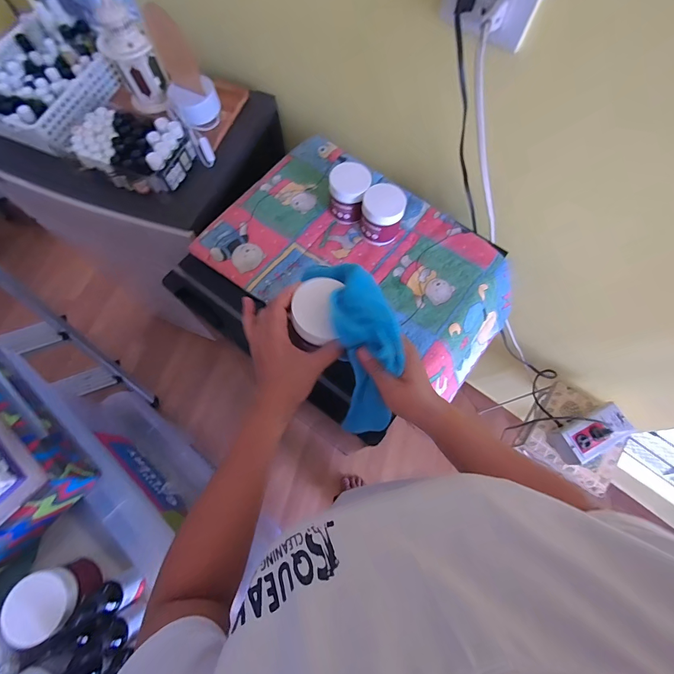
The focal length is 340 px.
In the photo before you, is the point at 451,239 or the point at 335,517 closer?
the point at 335,517

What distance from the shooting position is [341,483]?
125.1cm

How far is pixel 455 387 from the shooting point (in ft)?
2.08

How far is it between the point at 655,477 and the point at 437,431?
121.5 centimetres

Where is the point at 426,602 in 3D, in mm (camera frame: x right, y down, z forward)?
(50, 147, 189)

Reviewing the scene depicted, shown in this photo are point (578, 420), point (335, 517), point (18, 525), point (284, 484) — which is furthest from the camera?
point (284, 484)

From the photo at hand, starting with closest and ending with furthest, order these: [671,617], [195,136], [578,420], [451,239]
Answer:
[671,617], [451,239], [195,136], [578,420]

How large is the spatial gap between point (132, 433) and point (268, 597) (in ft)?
2.69

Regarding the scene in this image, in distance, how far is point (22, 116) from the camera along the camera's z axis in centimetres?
67.2

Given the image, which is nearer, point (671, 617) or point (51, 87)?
point (671, 617)

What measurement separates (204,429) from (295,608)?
136.5 centimetres

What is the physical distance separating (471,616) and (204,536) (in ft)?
0.81

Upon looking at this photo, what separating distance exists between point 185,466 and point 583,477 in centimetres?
99.4

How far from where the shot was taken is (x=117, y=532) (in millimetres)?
493

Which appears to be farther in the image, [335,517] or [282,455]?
[282,455]

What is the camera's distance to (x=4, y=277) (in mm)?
863

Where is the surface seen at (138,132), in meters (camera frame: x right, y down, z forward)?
(-0.381, -0.394, 0.656)

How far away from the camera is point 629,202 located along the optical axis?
51.1 centimetres

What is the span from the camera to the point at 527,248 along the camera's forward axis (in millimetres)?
761

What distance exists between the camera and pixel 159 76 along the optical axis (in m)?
0.69

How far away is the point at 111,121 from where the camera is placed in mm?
676

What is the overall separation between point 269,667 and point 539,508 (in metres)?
0.20

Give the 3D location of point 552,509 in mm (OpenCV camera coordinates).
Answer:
(155, 124, 246)
